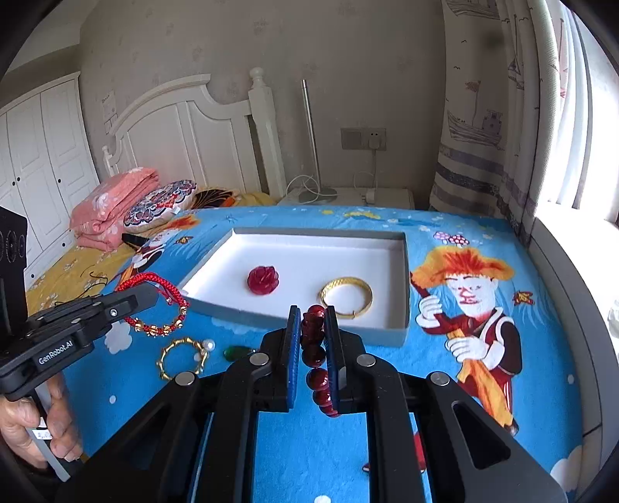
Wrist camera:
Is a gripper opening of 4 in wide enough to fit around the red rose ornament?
yes
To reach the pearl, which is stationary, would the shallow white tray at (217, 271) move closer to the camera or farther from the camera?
closer
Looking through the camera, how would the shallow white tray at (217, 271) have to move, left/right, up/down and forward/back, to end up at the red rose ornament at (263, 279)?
3.5 in to the right, 0.2 in down, 2.4 in back
